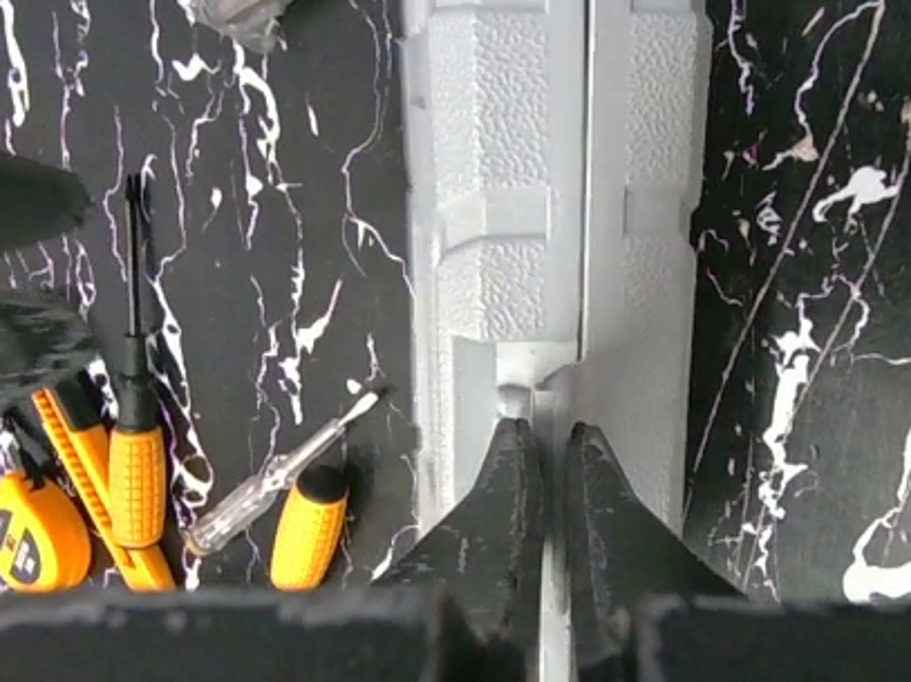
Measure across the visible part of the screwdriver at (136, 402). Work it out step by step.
True size ≈ 15.9 cm
Opposite edges: (136, 175), (136, 546)
Apparent size = 546 - 175 = 371 px
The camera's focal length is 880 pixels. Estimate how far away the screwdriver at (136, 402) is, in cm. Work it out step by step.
Distance from the camera = focal length × true size / apparent size = 880 × 15.9 / 371 = 37.7 cm
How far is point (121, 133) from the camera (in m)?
0.348
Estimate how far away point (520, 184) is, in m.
0.148
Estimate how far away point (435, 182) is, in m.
0.153
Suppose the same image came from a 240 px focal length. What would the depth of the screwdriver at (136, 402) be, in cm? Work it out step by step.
Distance from the camera = focal length × true size / apparent size = 240 × 15.9 / 371 = 10.3 cm
